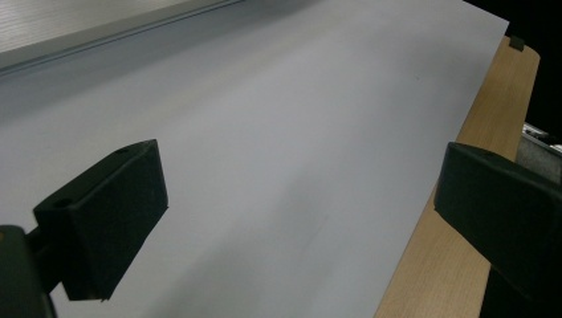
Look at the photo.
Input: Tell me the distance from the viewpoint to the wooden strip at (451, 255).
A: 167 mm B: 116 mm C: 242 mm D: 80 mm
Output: A
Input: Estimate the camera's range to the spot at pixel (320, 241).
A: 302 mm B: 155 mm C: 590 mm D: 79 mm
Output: B
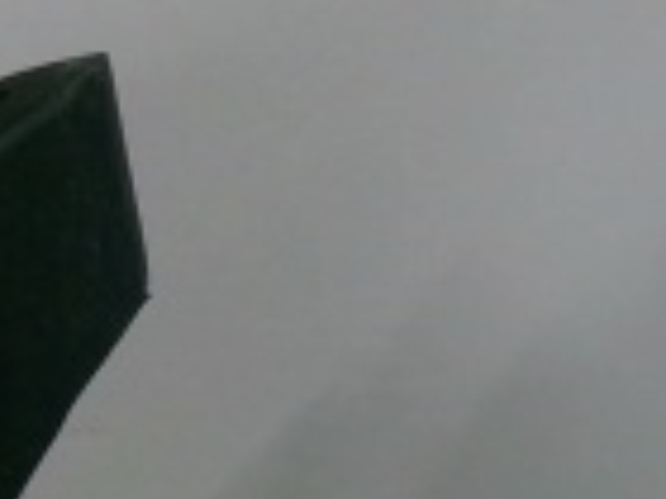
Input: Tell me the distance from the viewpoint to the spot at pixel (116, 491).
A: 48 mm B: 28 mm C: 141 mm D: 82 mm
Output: C
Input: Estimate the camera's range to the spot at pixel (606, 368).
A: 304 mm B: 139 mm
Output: B
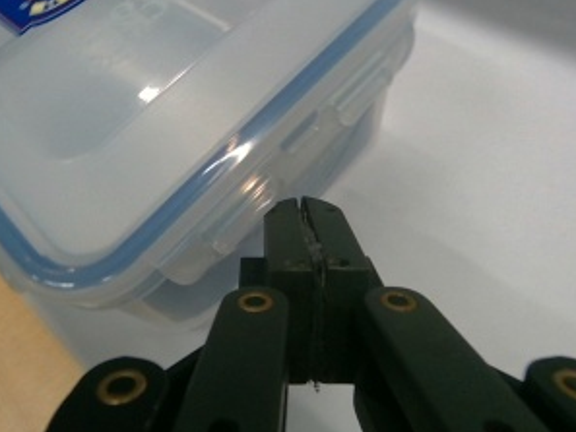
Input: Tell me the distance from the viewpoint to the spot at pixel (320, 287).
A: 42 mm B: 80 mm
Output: B
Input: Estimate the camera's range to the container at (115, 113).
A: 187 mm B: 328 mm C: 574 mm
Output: A
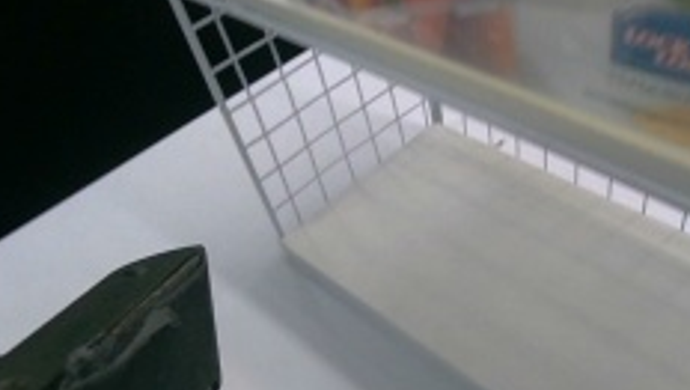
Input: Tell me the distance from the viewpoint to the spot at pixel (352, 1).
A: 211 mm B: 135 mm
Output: A
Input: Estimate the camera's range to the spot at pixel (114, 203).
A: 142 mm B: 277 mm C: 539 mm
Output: C
